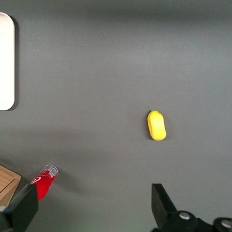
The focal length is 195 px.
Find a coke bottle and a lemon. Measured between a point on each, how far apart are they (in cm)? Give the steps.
Coke bottle: at (44, 181), depth ≈ 52.0 cm
Lemon: at (156, 125), depth ≈ 51.9 cm
Offset across the image ≈ 33.7 cm
Depth offset = 52.0 - 51.9 = 0.1 cm
Distance = sqrt(offset across the image^2 + depth offset^2) = sqrt(33.7^2 + 0.1^2) = 33.7 cm
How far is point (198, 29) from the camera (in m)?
0.509
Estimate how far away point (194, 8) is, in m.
0.499
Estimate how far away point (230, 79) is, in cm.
53.4
